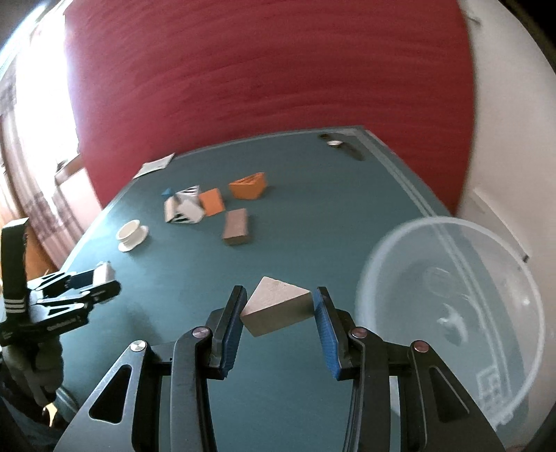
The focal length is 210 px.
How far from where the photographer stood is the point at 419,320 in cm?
15.6

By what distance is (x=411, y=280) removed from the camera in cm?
18.6

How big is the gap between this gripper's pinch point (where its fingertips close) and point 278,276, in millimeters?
94

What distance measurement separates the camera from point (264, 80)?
0.507 m

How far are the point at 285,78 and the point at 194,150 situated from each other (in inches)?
14.83

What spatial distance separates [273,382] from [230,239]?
6.88 inches

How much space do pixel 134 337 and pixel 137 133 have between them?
2.385 feet

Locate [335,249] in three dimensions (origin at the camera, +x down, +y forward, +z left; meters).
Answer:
(0.015, 0.238, -0.064)

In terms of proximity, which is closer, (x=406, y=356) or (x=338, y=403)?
(x=406, y=356)

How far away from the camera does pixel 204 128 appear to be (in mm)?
604

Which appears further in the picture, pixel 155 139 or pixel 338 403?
pixel 155 139

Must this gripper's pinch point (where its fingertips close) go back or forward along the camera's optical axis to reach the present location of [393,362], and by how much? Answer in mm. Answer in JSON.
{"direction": "back", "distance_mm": 65}

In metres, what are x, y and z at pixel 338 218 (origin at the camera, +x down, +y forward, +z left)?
(-0.024, 0.276, -0.078)

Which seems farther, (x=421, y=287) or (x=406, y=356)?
(x=421, y=287)

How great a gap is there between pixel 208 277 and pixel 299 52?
0.620m

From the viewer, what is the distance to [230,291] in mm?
217

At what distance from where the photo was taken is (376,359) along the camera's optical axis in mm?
62

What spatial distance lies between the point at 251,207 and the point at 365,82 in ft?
1.762

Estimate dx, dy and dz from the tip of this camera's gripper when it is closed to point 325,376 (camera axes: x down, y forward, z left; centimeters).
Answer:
(7.4, 1.1, -3.5)

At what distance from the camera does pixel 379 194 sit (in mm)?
301

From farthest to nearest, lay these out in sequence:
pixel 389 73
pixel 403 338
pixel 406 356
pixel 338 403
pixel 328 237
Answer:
pixel 389 73
pixel 328 237
pixel 403 338
pixel 338 403
pixel 406 356

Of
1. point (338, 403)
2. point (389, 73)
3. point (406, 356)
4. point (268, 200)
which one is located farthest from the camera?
point (389, 73)

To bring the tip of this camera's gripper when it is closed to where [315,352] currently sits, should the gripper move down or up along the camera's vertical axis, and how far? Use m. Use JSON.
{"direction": "down", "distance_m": 0.059}

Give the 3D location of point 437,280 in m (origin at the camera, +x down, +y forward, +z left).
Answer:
(0.047, 0.178, -0.167)

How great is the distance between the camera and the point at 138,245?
305mm

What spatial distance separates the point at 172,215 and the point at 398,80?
72.3 centimetres

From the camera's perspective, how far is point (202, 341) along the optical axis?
7.3 cm
